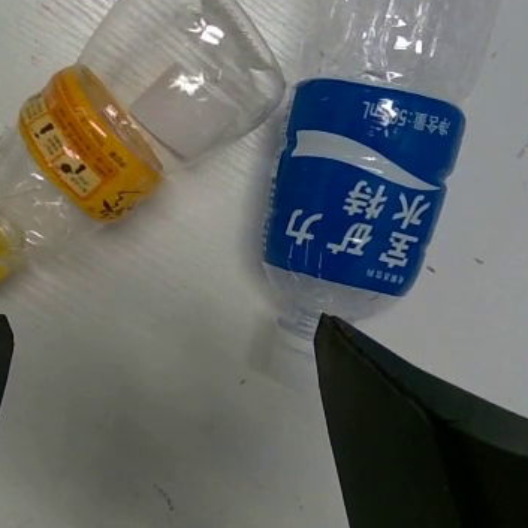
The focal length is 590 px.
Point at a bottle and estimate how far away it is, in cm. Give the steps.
Pixel: (94, 165)
Edges: (44, 90), (150, 195)
Apparent span = sqrt((150 - 44)**2 + (195 - 90)**2) = 149 px
True span ~ 5.2 cm
Depth = focal length * true span / apparent span = 590 * 5.2 / 149 = 20.6 cm
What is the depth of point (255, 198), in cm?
25.6
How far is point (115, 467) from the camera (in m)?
0.272
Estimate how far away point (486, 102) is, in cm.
25.3
